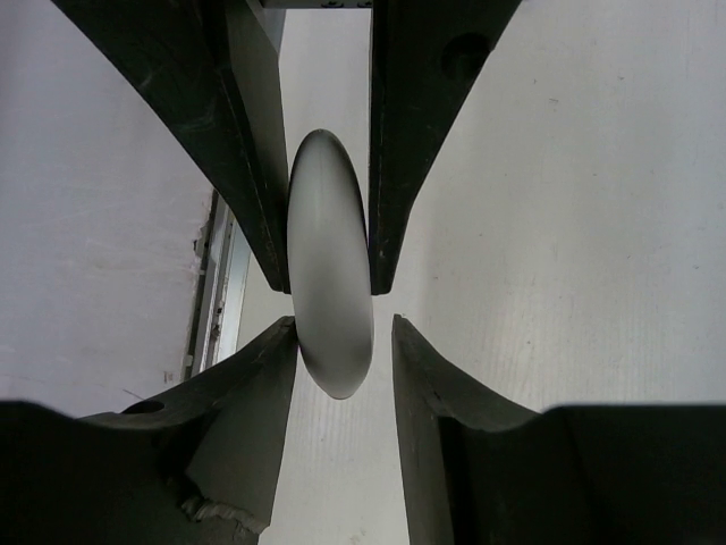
Let me check the distance from the surface at x=174, y=276 to the surface at x=660, y=425.
1: 8.6 inches 2: 13.4 inches
Answer: 2
What's the depth of the surface at x=211, y=363 in this frame?
1: 19.8 inches 2: 12.7 inches
Answer: 2
If I'm looking through this camera, how far away is the surface at x=23, y=325?
1: 13.8 inches 2: 7.4 inches 3: 25.7 inches
Answer: 1
Pick the farther one: the surface at x=660, y=425 or the surface at x=99, y=397.
1: the surface at x=99, y=397 2: the surface at x=660, y=425
Answer: 1
distance from the surface at x=23, y=325 to the surface at x=99, y=397?
1: 6.7 inches 2: 3.7 inches
Answer: 2
i need the depth for the surface at x=174, y=276
1: 13.0 inches 2: 45.6 inches 3: 85.3 inches 4: 24.4 inches
Answer: 1
Would you say the surface at x=440, y=198 sits under 24 inches away from the camera?
1: No 2: Yes
Answer: 2
depth from camera for the surface at x=408, y=304
1: 4.2 inches 2: 8.3 inches 3: 5.9 inches 4: 11.7 inches
Answer: 4
